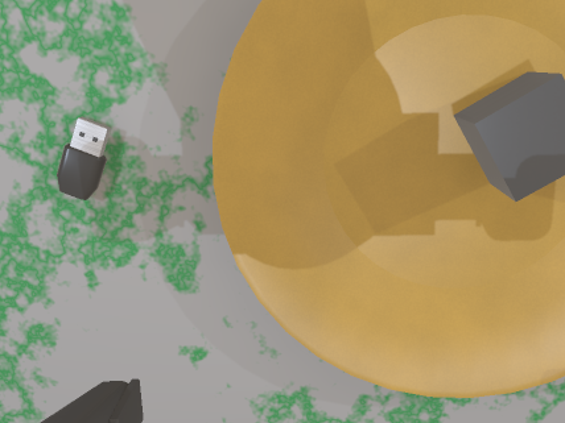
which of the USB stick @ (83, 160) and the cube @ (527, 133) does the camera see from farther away The USB stick.
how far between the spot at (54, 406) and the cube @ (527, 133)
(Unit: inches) 9.1 in.
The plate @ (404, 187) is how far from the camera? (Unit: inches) 8.9 in.
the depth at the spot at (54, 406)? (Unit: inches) 10.5 in.
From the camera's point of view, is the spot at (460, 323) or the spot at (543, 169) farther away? The spot at (460, 323).
